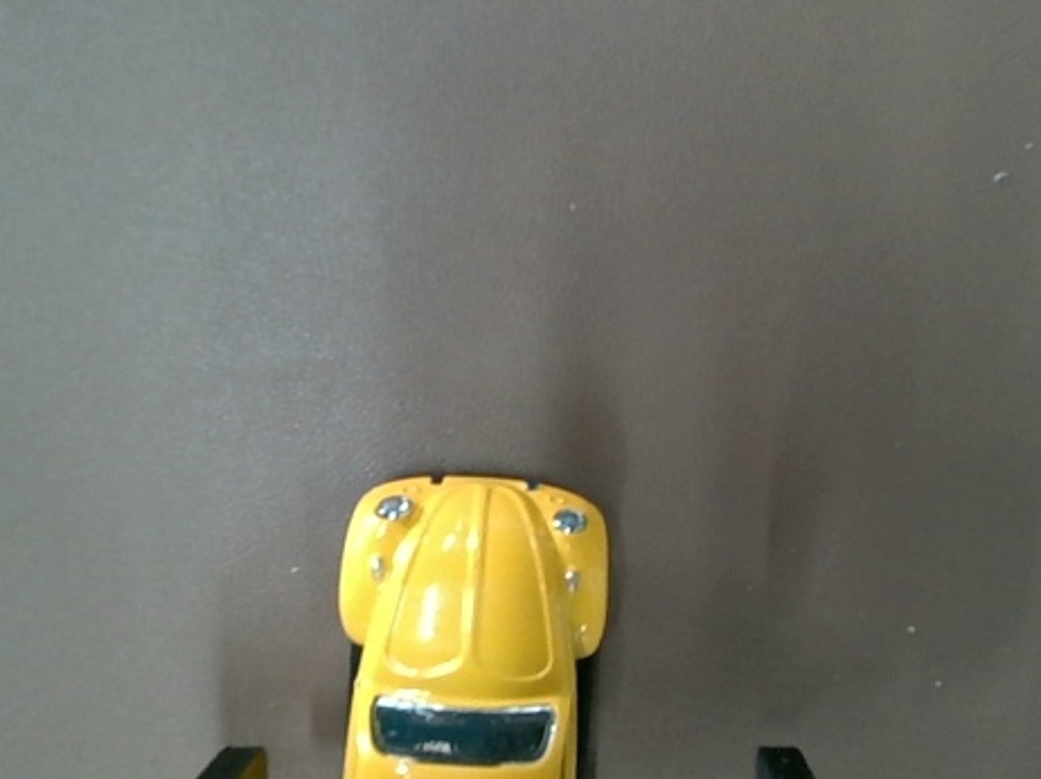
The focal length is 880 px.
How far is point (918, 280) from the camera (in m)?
0.169
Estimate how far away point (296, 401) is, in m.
0.166
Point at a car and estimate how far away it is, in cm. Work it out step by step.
Position in the image: (474, 575)
Opposite edges: (350, 719), (578, 728)
Apparent span = sqrt((578 - 350)^2 + (728 - 719)^2) = 228 px
True span: about 3.9 cm
Depth = focal length * true span / apparent span = 880 * 3.9 / 228 = 15.1 cm
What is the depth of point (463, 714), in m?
0.144
